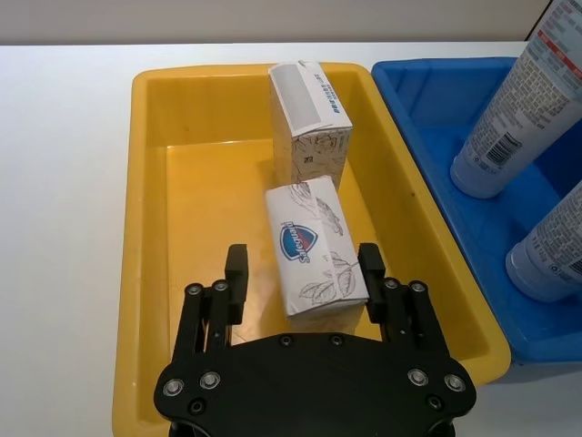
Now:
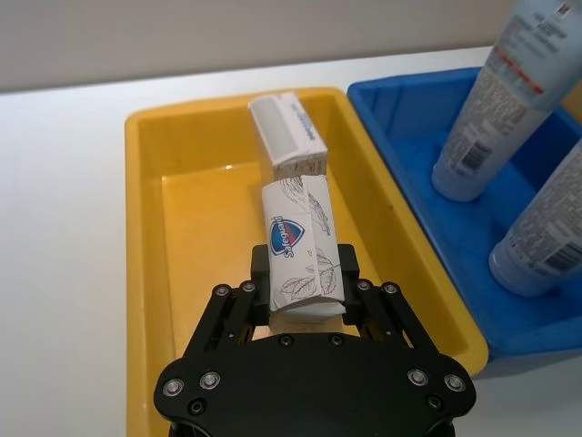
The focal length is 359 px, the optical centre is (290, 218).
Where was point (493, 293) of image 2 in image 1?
[508, 295]
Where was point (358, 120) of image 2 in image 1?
[382, 101]
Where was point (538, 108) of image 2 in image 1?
[580, 101]
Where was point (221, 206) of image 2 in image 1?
[228, 181]
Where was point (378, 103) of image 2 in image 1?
[403, 86]
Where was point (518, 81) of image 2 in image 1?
[562, 69]
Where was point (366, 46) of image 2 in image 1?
[391, 29]
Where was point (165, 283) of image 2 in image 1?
[163, 256]
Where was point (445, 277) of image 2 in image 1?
[467, 272]
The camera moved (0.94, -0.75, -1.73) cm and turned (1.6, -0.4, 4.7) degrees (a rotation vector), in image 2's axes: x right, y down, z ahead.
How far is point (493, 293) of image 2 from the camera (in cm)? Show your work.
Same point in image 1: (508, 295)
Lens distortion: small
With the camera's turn undone = (508, 295) rotated by (-1.6, 0.4, -4.7) degrees = (519, 287)
Shift in x = 519 - 493 = 26 px
Pixels from centre = 519 - 290 = 229 px
Depth = (focal length * move right - pixels from centre * move ahead) / shift = (359 * 0.94 - 229 * (-1.73)) / 26 = (337.46 - (-396.17)) / 26 = 733.63 / 26 = 28.2 cm
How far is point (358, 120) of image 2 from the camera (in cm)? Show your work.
Same point in image 1: (382, 101)
Lens distortion: small
With the camera's turn undone = (382, 101) rotated by (-1.6, 0.4, -4.7) degrees = (374, 105)
Shift in x = 374 - 358 = 16 px
Pixels from centre = 374 - 290 = 84 px
Depth = (focal length * move right - pixels from centre * move ahead) / shift = (359 * 0.94 - 84 * (-1.73)) / 16 = (337.46 - (-145.32)) / 16 = 482.78 / 16 = 30.2 cm
